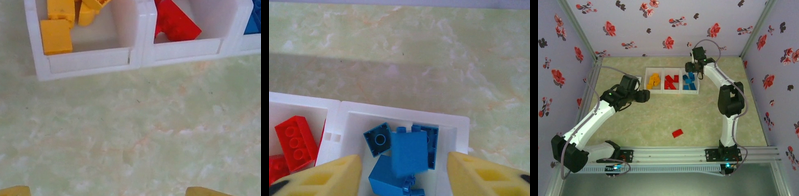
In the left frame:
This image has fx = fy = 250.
whats closer to the camera the spot at pixel (199, 146) or the spot at pixel (4, 75)
the spot at pixel (4, 75)
Give the depth of the spot at pixel (237, 182) relative to the camera. (in centimeters)
~32.9 cm
Tell me the distance from the viewpoint to the yellow legos at pixel (68, 0). (in centimeters)
~28.9 cm
Tell me if the spot at pixel (258, 30) is nearer to the camera than 24 cm. Write 1 for yes and 0 for no.
0
Tell me the distance from the camera to the spot at pixel (18, 164). (in centimeters)
~26.0 cm
Tell me if the spot at pixel (112, 126) is nearer to the camera than 64 cm. Write 1 for yes and 0 for no.
1
Need depth of the spot at pixel (240, 162) from the camera. (in centimeters)
~33.8 cm
how far apart the yellow legos at pixel (68, 0) and the spot at pixel (4, 75)
(in centimeters)
~11.7 cm
